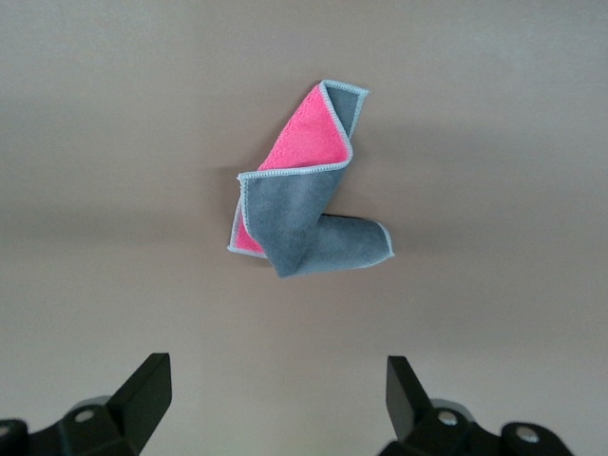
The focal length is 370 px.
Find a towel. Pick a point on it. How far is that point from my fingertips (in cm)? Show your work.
Where the fingertips would meet: at (282, 363), depth ~ 16.4 cm
Towel: at (281, 225), depth ~ 32.9 cm
Ahead = object depth - fingertip depth = 32.9 - 16.4 = 16.5 cm
Right of the fingertips ~ -1.1 cm
Down from the fingertips ~ -6.3 cm
Distance = sqrt(ahead**2 + right**2 + down**2) = sqrt(16.5**2 + (-1.1)**2 + (-6.3)**2) = 17.7 cm
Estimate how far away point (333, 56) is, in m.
0.325
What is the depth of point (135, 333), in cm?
42.7
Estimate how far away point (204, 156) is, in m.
0.352
